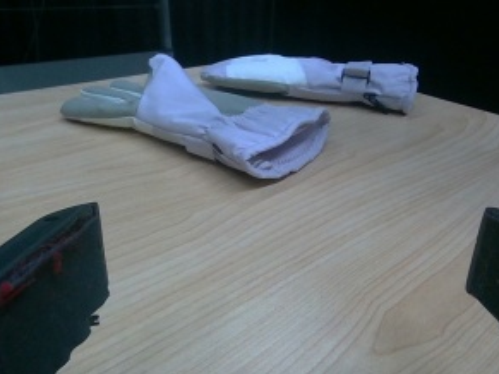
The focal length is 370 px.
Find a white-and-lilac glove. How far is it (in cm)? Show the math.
Pixel: (304, 78)
Opposite edges: (201, 75), (415, 89)
Size in pixels = √((415 - 201)² + (89 - 75)²) = 214 px
Physical size ≈ 24.1 cm
Distance from the camera = focal length · physical size / size in pixels = 370 · 24.1 / 214 = 41.7 cm
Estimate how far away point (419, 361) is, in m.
0.150
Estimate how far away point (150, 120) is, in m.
0.308
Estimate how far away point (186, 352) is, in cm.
15.0
